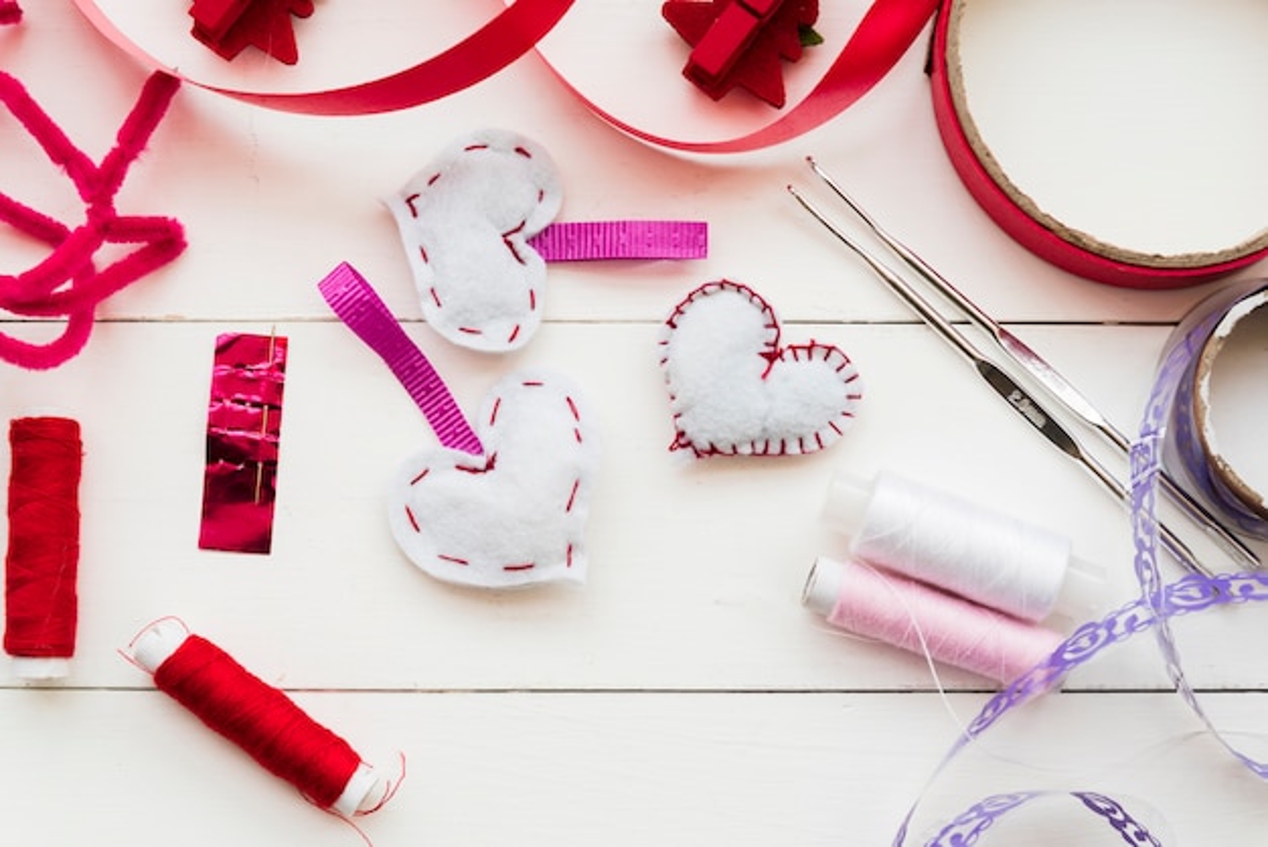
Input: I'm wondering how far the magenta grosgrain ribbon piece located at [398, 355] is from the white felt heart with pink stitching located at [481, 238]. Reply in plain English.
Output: Estimated: 3.1 centimeters.
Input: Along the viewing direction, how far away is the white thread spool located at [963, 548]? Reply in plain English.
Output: It's 43.0 centimeters away.
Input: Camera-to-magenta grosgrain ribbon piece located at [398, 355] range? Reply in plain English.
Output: I'd estimate 44.4 centimeters.
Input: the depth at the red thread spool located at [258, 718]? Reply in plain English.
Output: It's about 42.9 centimeters away.
